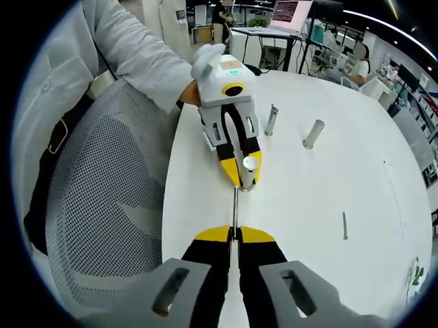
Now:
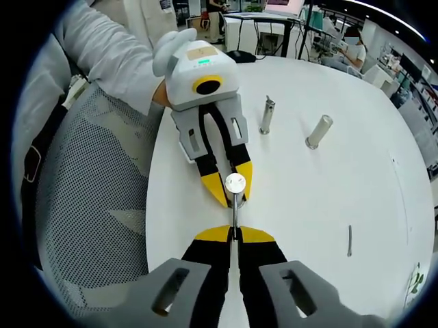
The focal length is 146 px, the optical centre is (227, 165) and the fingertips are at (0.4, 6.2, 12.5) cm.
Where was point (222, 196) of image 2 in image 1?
[236, 178]
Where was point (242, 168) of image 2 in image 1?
[254, 155]
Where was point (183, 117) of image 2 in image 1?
[209, 113]
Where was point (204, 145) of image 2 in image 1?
[225, 136]
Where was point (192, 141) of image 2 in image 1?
[215, 132]
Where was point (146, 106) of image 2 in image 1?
[171, 103]
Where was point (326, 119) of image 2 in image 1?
[319, 123]
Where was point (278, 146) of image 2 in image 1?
[279, 146]
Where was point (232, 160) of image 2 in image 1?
[245, 150]
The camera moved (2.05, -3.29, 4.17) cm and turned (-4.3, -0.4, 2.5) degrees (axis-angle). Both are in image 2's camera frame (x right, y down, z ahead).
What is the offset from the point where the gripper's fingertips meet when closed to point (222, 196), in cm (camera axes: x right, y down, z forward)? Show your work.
In image 1: (236, 178)
Lens distortion: small
Without the rotation = (236, 178) rotated by (4.3, 0.4, -2.5) degrees = (237, 167)
Disparity in y = 167 - 196 = -29 px
Pixels from centre = 167 - 165 = 2 px
Depth = (focal length · move down - pixels from centre · move ahead) / disparity = (146 · (-3.29) - 2 · 4.17) / (-29) = (-480.34 - 8.34) / (-29) = -488.68 / (-29) = 16.9 cm
Right of the camera ≈ -0.7 cm
Down from the camera ≈ 3.7 cm
From the fingertips = (right, down, depth) - fingertips = (-0.7, 3.7, 16.9) - (0.4, 6.2, 12.5) = (-1.1, -2.5, 4.4) cm
Between the fingers? no
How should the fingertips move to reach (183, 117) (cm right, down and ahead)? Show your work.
In image 1: (209, 113)
Lens distortion: too large to triangulate
Depth ≈ 15.1 cm
Right of the camera ≈ -5.0 cm
Down from the camera ≈ -5.3 cm
From the fingertips = (right, down, depth) - fingertips = (-5.0, -5.3, 15.1) - (0.4, 6.2, 12.5) = (-5.4, -11.5, 2.6) cm
Between the fingers? no
